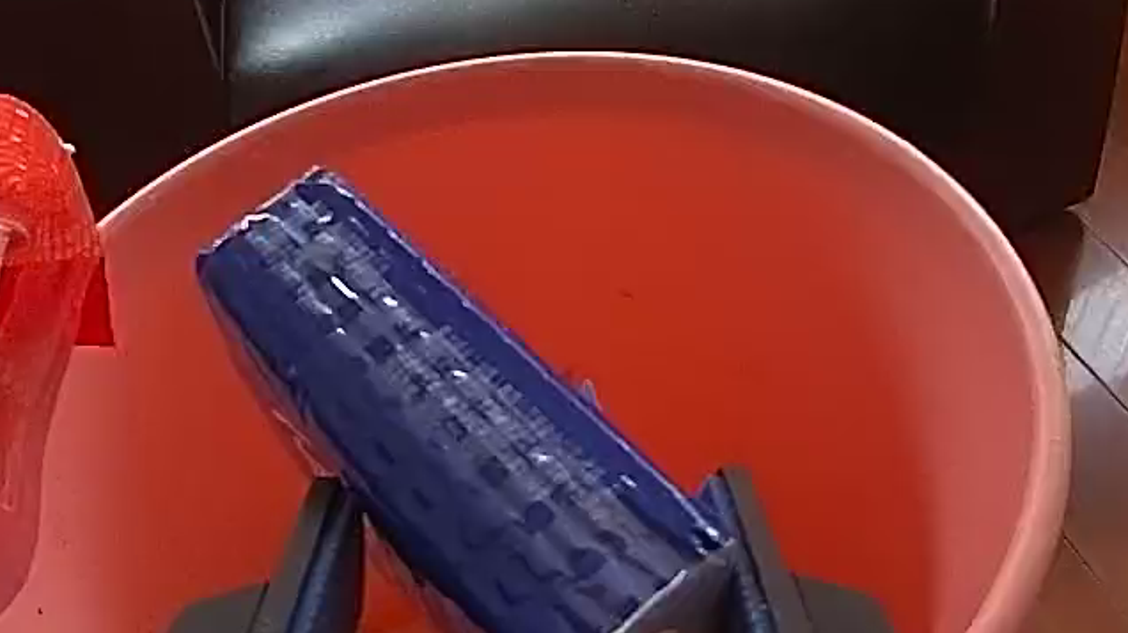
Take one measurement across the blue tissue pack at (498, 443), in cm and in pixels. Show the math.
Real size ≈ 2.4 cm
Opposite edges: (392, 548), (560, 383)
Size in pixels = √((560 - 392)² + (548 - 383)²) = 235 px
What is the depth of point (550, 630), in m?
0.10
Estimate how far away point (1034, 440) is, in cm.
16.6
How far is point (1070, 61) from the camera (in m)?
0.83
